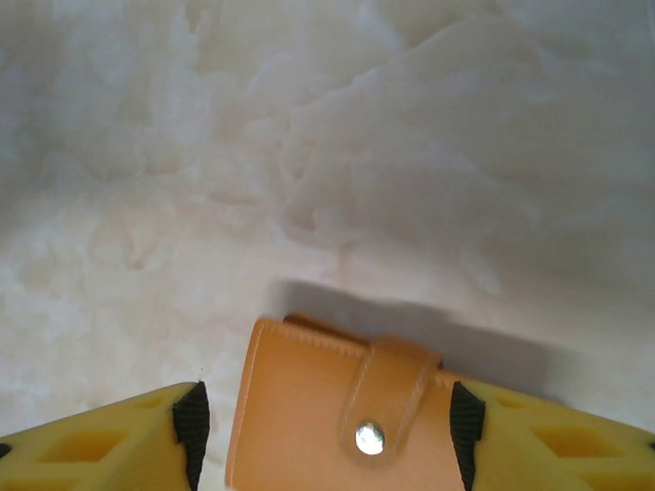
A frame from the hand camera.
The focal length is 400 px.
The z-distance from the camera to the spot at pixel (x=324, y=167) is 154 mm.
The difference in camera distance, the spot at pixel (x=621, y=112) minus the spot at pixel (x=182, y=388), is 37 mm.
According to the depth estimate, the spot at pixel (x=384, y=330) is 148 mm from the camera.
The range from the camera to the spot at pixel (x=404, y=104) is 143 mm.
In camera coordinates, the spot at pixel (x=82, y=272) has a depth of 198 mm.
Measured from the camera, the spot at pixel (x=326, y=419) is 137 mm away.
